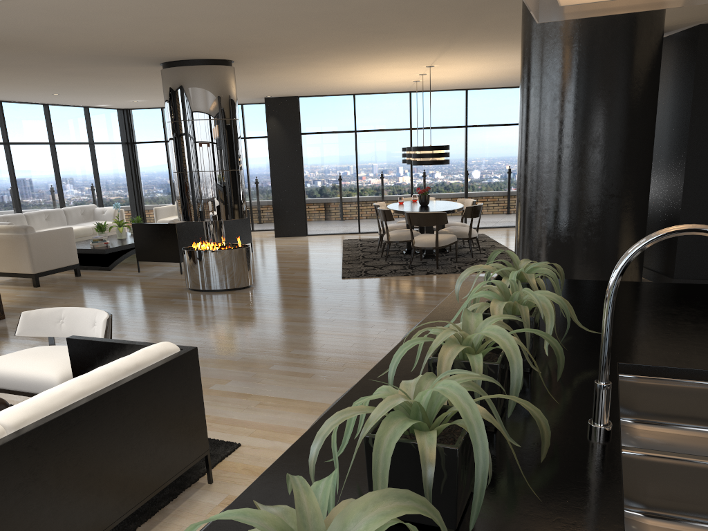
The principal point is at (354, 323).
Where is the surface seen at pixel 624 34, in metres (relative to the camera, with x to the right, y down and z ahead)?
(1.43, -1.53, 3.24)

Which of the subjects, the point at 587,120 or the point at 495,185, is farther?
the point at 495,185

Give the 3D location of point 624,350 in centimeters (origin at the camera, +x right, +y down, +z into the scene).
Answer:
(76, 8, 171)

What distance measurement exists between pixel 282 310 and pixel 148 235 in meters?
3.51

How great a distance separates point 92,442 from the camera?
240 cm

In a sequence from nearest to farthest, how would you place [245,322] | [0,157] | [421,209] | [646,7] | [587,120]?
[646,7], [587,120], [245,322], [421,209], [0,157]

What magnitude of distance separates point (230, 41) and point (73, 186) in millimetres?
7423

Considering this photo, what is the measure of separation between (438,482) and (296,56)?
23.2ft

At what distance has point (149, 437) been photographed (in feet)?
8.90

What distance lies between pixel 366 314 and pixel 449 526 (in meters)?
5.44

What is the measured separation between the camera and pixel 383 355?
507 centimetres

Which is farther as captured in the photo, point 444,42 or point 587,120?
point 444,42

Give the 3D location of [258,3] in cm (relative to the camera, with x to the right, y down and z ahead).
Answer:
(-71, -239, 455)

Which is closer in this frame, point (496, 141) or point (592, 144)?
point (592, 144)

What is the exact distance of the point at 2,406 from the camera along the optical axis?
3281 mm

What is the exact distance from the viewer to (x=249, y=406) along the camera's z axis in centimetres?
415

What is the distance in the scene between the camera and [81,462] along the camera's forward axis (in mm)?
2355

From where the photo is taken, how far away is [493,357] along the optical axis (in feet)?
4.36

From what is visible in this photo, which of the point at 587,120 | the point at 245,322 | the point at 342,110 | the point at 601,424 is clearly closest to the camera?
the point at 601,424

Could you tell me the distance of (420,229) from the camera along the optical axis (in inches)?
401

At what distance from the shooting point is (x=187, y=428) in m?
2.97

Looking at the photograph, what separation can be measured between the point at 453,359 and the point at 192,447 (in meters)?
2.12

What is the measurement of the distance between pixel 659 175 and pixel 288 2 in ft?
15.7
